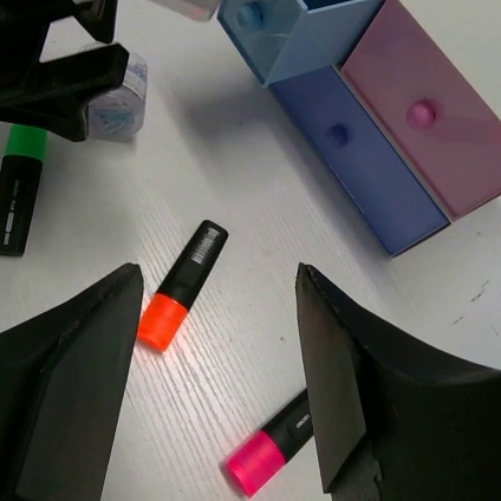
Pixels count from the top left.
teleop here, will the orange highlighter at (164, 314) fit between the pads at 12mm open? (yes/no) no
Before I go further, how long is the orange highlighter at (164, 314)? Maybe 105mm.
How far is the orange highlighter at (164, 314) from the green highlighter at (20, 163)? They're about 152mm apart.
